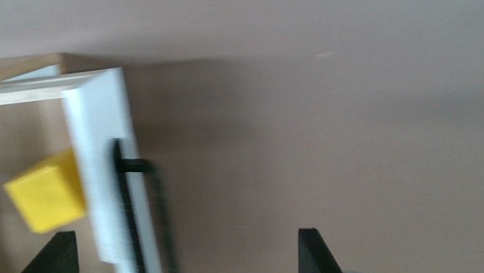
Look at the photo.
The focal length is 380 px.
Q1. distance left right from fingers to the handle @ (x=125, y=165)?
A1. 2.3 in to the left

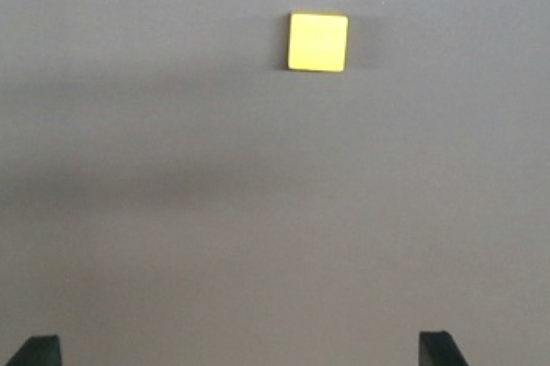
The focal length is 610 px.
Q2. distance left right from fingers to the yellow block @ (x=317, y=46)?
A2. 1.9 in to the right

